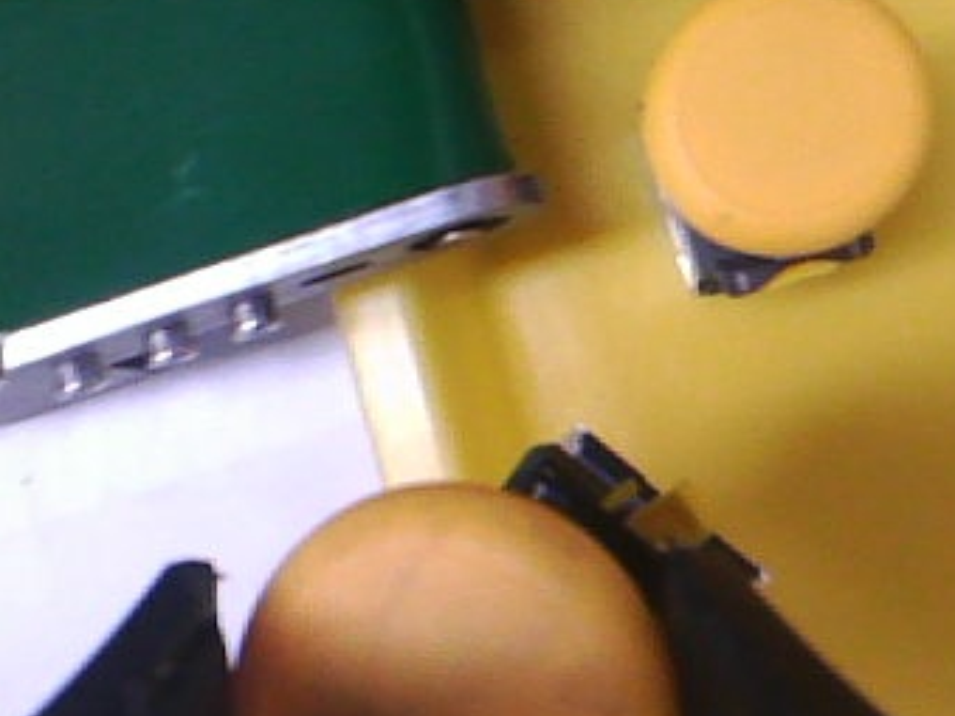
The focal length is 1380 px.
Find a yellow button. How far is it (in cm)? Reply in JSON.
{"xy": [790, 100], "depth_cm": 18.6}
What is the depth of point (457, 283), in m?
0.255
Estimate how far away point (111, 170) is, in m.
0.205
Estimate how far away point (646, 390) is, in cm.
26.0
